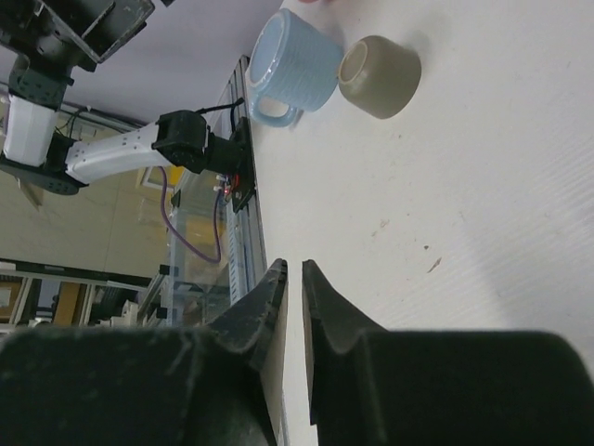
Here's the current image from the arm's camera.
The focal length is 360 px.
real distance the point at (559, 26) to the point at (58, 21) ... 39.3 centimeters
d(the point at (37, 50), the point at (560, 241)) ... 53.9 centimeters
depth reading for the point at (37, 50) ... 41.3 centimeters
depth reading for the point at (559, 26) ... 22.7 centimeters
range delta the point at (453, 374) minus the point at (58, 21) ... -28.5 centimeters
